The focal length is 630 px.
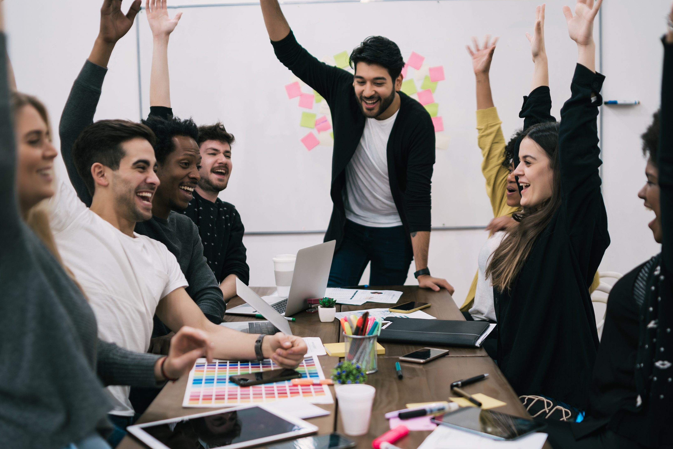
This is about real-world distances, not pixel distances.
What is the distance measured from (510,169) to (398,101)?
0.72m

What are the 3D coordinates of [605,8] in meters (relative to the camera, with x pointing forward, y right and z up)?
(3.83, 1.65, 1.32)

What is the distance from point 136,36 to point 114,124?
2.33 meters

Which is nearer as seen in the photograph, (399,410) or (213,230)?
(399,410)

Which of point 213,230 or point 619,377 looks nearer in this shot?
point 619,377

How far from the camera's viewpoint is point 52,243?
1.27 metres

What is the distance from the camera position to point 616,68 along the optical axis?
3854 mm

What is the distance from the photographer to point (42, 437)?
1.01 metres

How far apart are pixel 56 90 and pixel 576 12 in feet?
10.8

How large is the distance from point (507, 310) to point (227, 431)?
1065mm

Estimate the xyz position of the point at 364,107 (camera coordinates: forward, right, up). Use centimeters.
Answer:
(300, 14, 56)

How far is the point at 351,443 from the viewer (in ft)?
3.62

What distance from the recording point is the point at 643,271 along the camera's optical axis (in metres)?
1.33

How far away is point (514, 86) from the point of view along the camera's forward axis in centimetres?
392

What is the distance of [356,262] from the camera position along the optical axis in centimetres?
318

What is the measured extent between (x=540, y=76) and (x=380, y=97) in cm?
75

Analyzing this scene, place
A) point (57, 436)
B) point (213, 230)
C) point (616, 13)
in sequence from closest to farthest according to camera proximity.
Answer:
point (57, 436) → point (213, 230) → point (616, 13)

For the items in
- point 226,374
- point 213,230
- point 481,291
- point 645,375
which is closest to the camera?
point 645,375

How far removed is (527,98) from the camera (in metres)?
2.55

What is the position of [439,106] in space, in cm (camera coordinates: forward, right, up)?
(396, 65, 74)

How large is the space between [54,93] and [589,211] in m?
3.49

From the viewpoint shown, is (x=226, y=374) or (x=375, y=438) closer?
(x=375, y=438)

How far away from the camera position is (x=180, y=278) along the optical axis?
1.90 meters
